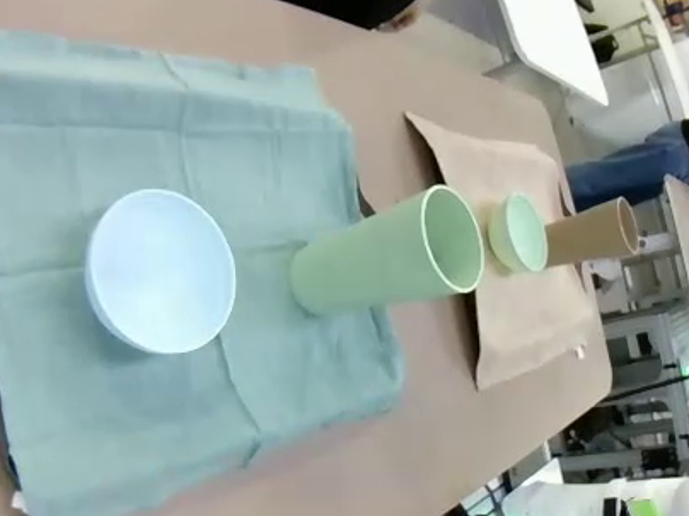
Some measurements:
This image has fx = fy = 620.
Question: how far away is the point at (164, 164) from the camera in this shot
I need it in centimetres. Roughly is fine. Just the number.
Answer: 52

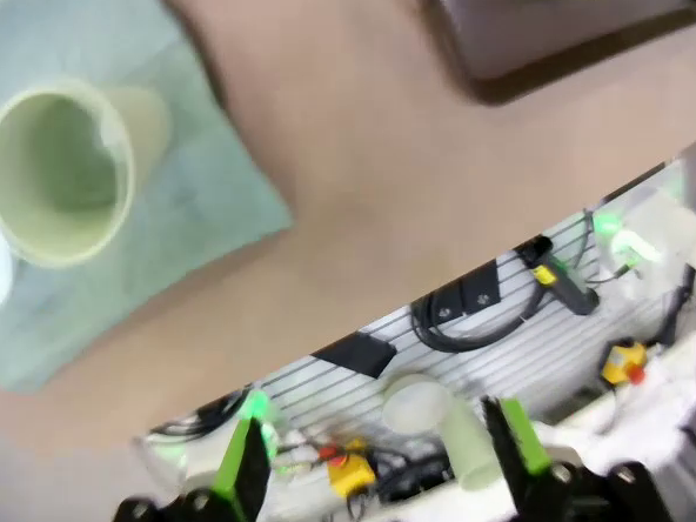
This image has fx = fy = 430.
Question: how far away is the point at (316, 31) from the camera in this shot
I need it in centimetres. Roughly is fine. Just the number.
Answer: 31

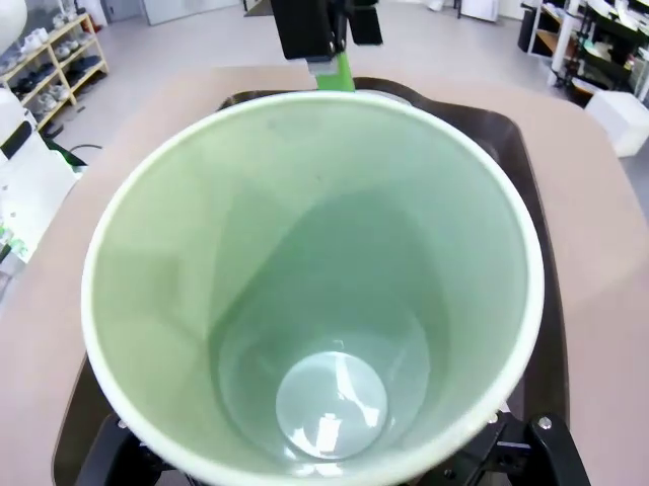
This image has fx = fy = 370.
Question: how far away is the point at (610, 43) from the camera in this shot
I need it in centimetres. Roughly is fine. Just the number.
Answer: 155

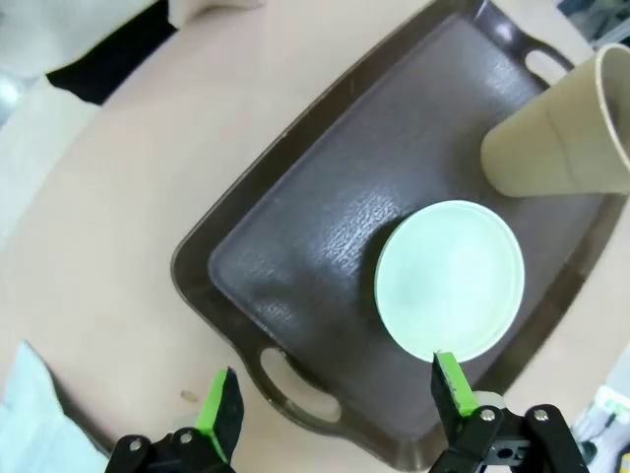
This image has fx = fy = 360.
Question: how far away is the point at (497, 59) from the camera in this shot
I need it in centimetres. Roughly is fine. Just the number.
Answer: 29

